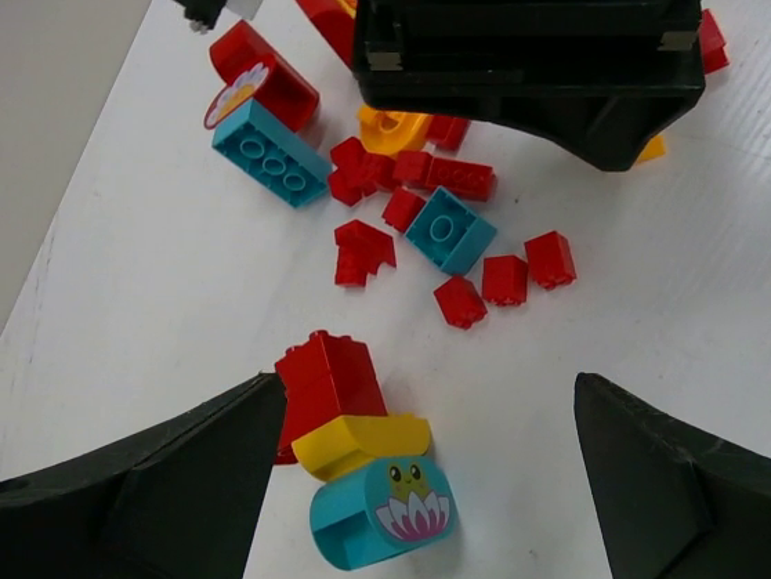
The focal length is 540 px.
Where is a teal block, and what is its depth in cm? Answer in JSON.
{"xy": [253, 138], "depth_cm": 29.8}
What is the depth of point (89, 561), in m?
0.07
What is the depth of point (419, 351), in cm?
28.1
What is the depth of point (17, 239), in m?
0.54
